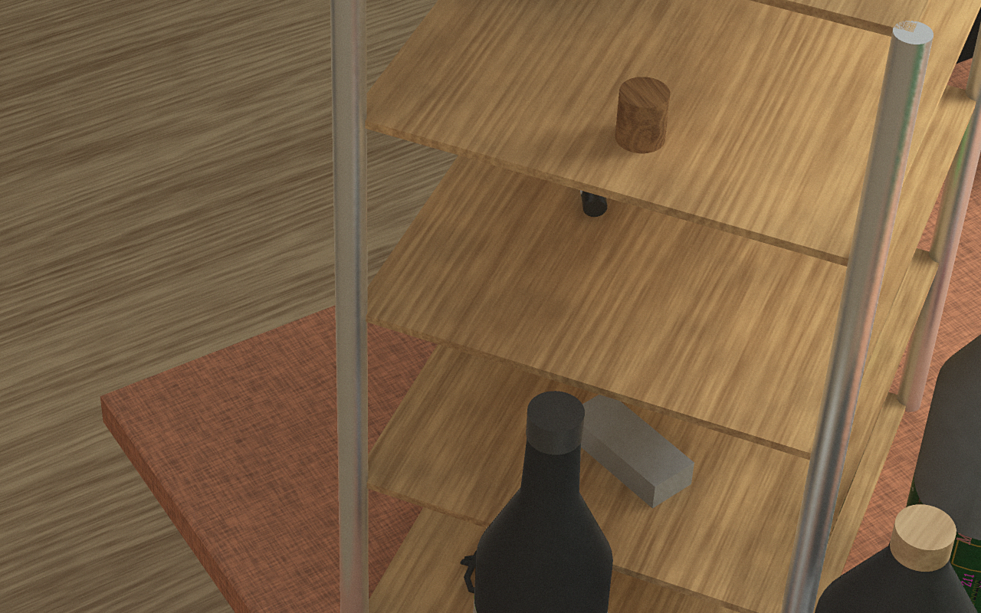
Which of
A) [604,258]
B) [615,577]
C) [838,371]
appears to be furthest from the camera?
[615,577]

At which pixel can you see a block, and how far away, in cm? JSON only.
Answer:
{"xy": [634, 451], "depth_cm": 132.3}

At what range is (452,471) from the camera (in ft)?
4.368

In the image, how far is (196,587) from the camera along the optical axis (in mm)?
2289

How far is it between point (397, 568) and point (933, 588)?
0.458 meters

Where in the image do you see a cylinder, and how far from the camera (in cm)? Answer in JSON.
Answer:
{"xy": [642, 115], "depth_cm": 110.9}

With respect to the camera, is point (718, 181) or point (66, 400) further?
point (66, 400)

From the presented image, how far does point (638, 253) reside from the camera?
127.7 cm

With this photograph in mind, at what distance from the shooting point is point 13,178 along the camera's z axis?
2765mm

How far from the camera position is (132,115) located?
2868 mm

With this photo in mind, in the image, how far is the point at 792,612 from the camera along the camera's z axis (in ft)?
4.049

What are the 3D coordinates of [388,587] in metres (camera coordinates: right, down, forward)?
(-0.066, 0.183, 1.440)

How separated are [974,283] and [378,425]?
1.569 ft

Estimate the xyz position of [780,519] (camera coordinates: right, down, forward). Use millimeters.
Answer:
(172, 127, 1312)

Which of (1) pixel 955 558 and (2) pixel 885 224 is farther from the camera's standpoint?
(1) pixel 955 558

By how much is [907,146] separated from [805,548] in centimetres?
27.7

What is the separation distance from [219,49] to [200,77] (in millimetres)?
66

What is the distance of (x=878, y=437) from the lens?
5.105 feet

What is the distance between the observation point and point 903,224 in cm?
130.4
